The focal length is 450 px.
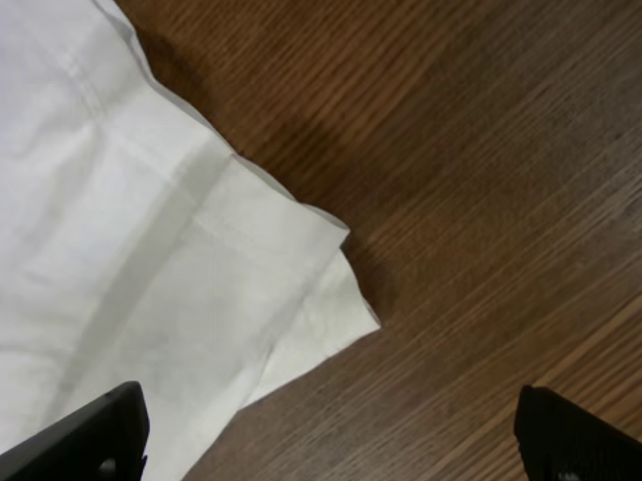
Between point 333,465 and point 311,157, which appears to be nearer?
point 311,157

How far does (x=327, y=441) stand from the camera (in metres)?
0.193

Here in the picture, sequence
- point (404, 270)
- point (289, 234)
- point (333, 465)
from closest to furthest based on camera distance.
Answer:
point (289, 234), point (404, 270), point (333, 465)

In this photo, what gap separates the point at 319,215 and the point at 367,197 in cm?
3.2

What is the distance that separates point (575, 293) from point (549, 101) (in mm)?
75

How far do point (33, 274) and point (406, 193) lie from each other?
15.3cm

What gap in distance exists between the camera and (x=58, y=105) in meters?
0.168

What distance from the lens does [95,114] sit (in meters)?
0.165

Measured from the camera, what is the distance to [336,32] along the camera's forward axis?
0.157 metres

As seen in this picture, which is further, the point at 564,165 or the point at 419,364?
the point at 419,364

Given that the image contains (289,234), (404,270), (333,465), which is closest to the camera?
(289,234)

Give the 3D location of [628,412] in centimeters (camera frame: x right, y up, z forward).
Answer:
(13.0, -7.3, 18.0)

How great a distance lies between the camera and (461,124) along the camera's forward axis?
0.160 m

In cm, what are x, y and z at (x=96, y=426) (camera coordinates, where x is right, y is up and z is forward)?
(-3.7, -3.1, 7.6)

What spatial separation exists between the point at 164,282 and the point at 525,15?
16.5cm

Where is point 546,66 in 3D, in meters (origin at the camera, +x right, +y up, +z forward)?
(0.080, 0.062, 0.154)

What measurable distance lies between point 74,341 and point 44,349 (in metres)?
0.015

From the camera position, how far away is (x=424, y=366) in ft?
0.598

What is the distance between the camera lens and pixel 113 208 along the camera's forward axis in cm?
17.5

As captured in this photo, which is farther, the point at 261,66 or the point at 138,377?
the point at 138,377

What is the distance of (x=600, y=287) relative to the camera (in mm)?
170

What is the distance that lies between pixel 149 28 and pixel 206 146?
0.046 meters

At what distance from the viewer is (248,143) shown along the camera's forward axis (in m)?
0.168
